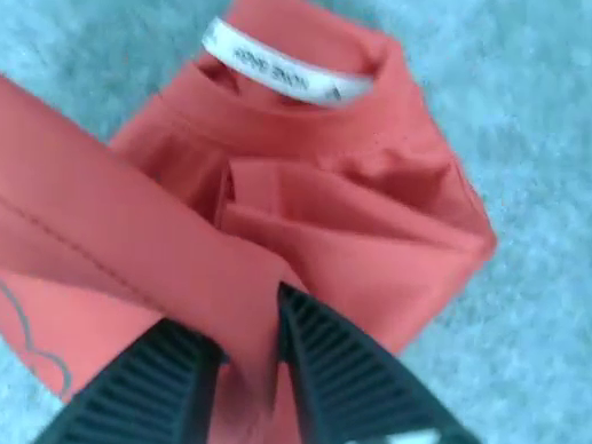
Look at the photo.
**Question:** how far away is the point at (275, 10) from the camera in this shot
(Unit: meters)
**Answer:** 0.178 m

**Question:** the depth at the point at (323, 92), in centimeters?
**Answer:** 17.4 cm

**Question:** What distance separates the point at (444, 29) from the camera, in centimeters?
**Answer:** 19.2 cm

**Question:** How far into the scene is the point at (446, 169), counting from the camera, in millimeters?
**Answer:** 183 mm

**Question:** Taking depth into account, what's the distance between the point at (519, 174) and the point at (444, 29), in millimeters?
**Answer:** 61 mm

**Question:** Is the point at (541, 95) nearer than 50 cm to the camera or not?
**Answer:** yep

